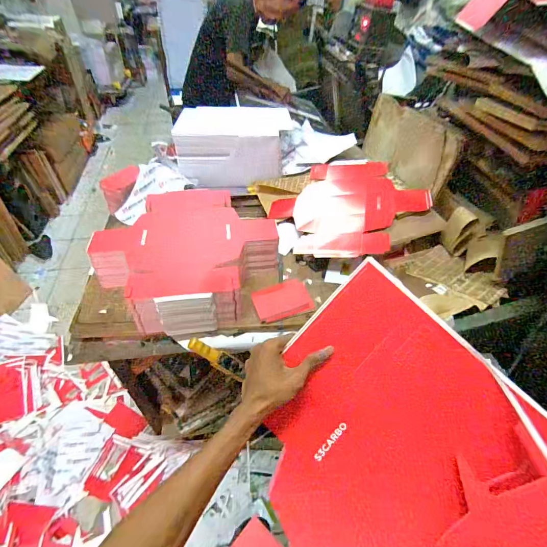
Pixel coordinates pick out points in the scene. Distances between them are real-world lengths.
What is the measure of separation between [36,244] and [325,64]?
2105 millimetres

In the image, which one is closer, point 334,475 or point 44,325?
point 334,475

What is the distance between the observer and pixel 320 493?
0.45 metres

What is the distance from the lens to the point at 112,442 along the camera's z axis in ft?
4.38

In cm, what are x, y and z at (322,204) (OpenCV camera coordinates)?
(16.1, -22.9, 106.1)

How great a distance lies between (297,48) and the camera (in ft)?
6.53

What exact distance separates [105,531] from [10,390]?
2.530ft

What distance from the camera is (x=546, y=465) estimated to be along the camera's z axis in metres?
0.41

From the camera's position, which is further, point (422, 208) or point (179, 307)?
point (422, 208)

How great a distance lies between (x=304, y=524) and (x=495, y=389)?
0.32 m

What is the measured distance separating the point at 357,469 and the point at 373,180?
0.89m

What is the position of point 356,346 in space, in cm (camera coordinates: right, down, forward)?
(12.3, 10.8, 47.1)

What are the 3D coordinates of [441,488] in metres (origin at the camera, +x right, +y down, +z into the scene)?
(0.233, 0.298, 0.444)

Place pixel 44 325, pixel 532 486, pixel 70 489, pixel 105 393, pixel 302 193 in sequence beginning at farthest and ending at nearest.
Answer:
pixel 44 325 > pixel 105 393 > pixel 70 489 > pixel 302 193 > pixel 532 486

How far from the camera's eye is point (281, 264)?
99.4cm

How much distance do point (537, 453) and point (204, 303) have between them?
622mm

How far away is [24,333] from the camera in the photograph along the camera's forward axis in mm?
1673

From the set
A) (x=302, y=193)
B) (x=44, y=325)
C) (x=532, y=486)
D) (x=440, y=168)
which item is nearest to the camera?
(x=532, y=486)

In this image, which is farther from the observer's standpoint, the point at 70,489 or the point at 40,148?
the point at 40,148

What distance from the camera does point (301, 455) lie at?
0.46 m

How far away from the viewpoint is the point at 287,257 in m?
1.00

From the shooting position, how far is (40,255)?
6.857 ft

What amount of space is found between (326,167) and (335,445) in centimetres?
97.1
